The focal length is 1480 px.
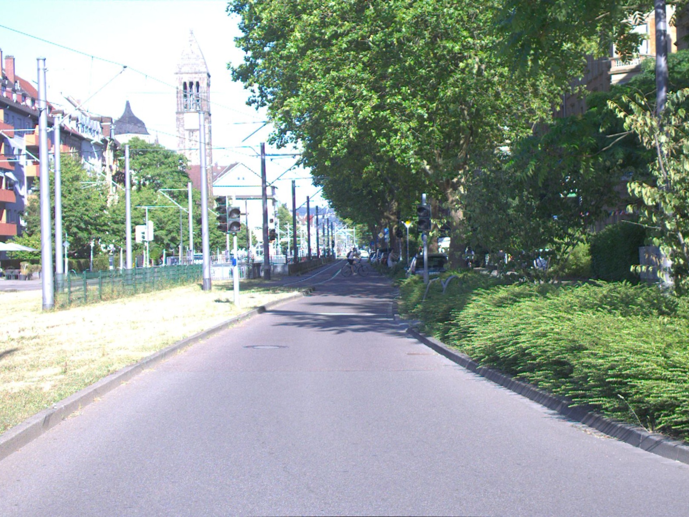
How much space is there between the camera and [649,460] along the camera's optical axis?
441 inches

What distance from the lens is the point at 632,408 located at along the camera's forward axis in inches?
495

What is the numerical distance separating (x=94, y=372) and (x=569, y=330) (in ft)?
22.5

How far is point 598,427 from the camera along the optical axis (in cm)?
1305

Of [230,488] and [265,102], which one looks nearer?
[230,488]

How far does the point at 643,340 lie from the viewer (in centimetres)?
1251

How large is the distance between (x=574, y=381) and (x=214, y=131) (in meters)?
48.8

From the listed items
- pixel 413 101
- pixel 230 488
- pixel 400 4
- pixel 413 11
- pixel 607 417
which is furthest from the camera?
pixel 400 4

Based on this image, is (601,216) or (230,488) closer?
(230,488)

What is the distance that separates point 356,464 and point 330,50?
1465 inches

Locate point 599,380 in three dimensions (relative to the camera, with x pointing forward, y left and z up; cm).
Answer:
(1289, -223, -106)

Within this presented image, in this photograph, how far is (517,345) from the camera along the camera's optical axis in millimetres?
17350

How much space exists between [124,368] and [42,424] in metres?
6.69

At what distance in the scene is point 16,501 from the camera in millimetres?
9309

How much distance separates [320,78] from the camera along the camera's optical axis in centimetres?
4755

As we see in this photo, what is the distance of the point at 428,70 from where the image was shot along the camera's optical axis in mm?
44636

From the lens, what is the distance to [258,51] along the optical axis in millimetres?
46645

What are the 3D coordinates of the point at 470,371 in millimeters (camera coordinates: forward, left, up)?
(20727, -1764, -1577)

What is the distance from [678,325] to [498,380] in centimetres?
473

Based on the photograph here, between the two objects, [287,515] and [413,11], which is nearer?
[287,515]

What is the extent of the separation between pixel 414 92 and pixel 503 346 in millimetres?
26866

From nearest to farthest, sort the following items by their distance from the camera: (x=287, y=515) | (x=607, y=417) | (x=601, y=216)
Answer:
(x=287, y=515) → (x=607, y=417) → (x=601, y=216)

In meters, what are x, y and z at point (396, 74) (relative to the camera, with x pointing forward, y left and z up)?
(44.94, -1.58, 5.57)
